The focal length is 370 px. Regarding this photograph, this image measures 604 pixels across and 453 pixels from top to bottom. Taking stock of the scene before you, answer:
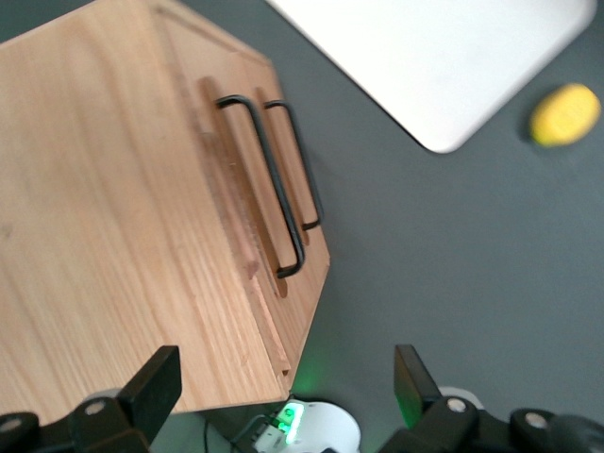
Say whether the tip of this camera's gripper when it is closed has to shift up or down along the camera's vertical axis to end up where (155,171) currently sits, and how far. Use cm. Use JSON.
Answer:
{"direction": "up", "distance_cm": 9.6}

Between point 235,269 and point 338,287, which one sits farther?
point 338,287

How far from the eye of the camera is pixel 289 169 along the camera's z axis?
48.7 cm

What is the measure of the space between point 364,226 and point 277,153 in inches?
8.40

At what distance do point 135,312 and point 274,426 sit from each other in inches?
19.92

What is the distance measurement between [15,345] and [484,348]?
25.79 inches

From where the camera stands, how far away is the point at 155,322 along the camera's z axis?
0.32m

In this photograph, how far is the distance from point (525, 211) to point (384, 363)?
35.1 cm

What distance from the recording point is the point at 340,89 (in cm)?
55.3

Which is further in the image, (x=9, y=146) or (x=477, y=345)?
(x=477, y=345)

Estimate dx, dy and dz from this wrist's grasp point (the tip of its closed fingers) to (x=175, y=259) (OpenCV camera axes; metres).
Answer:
(-0.097, -0.027, 0.140)

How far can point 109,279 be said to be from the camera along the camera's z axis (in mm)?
314

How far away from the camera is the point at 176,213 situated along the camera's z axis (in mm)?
284

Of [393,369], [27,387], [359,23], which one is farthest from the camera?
[393,369]

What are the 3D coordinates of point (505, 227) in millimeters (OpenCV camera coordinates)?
(308, 1, 559)

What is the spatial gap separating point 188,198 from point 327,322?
0.45 metres

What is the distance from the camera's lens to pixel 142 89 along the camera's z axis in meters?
0.26

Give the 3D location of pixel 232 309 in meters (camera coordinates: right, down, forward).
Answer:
(-0.060, 0.067, 0.297)

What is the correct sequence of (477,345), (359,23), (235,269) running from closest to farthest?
(235,269)
(359,23)
(477,345)

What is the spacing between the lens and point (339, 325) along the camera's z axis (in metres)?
0.66

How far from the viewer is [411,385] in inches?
4.52

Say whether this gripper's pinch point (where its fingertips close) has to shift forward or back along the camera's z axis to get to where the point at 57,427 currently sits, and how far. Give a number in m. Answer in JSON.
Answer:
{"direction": "back", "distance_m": 0.058}

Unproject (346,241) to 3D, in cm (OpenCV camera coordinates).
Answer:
(6.8, 2.4, 61.5)

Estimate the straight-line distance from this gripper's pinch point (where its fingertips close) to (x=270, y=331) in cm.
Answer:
16.8

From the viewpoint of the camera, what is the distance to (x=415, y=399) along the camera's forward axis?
0.11 m

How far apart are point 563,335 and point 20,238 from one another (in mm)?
743

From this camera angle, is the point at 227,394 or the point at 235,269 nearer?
the point at 235,269
